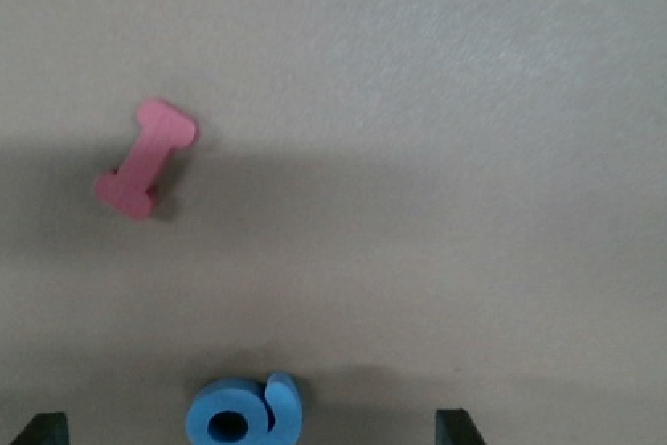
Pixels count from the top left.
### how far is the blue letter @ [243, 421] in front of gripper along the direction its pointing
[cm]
About 1.5 cm along the axis.

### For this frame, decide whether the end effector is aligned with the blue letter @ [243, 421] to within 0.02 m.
Yes

